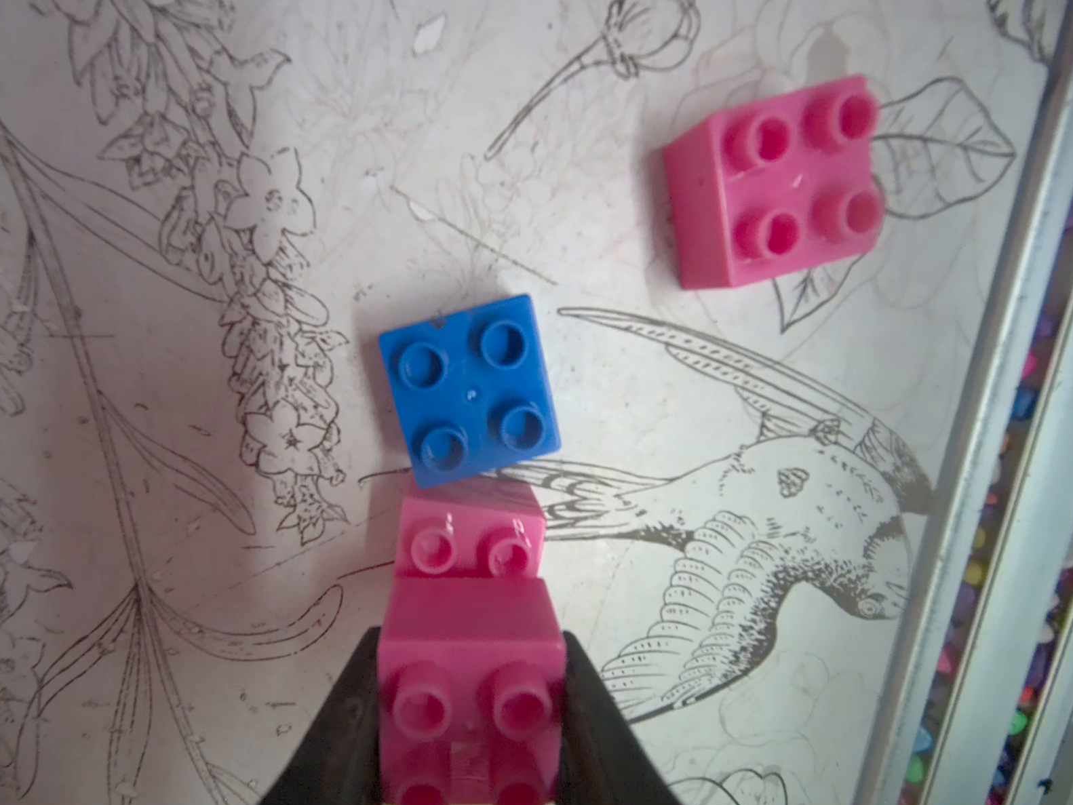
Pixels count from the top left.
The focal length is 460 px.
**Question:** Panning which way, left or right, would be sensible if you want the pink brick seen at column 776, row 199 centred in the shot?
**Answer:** right

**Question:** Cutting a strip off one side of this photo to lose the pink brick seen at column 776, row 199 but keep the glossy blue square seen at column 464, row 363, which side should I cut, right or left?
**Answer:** right

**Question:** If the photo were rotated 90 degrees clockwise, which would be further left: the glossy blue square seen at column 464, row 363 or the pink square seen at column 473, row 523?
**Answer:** the pink square

